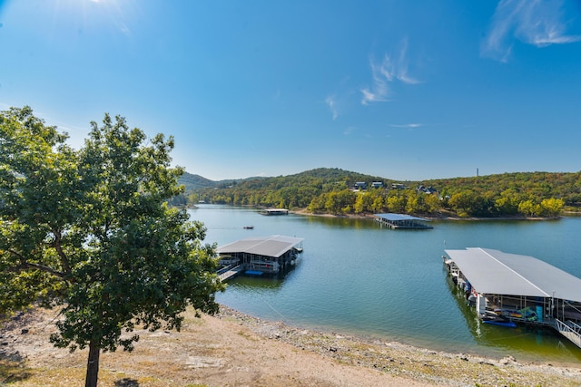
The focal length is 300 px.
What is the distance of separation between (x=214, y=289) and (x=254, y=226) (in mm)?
65767

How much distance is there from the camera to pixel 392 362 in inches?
598

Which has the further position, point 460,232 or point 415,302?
point 460,232

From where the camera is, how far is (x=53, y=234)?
8.50 m

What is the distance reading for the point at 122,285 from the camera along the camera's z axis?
25.4 ft

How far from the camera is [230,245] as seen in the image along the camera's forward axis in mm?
36375

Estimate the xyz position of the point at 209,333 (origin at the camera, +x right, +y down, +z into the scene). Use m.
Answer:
(-4.93, 8.48, 17.92)

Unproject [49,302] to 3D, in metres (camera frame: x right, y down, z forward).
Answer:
(-7.66, 3.46, 9.39)

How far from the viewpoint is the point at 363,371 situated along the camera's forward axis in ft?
45.0

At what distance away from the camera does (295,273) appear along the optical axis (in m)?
32.6

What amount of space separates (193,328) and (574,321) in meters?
24.3

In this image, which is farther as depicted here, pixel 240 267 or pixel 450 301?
pixel 240 267

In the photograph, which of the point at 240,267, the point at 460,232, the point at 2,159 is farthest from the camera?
the point at 460,232

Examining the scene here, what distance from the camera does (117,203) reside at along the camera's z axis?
8562 millimetres

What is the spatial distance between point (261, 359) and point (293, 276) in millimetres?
17035

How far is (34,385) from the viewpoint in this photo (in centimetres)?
955

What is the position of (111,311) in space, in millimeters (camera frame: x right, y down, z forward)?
(-4871, 3206, 8031)

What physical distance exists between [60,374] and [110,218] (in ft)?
23.5

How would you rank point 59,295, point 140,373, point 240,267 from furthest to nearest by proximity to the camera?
point 240,267 > point 140,373 > point 59,295

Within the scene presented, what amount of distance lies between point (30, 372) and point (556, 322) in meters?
27.8

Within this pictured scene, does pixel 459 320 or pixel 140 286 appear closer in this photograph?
pixel 140 286

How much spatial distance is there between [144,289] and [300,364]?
31.1 feet

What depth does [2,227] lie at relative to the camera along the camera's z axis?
7.30 metres
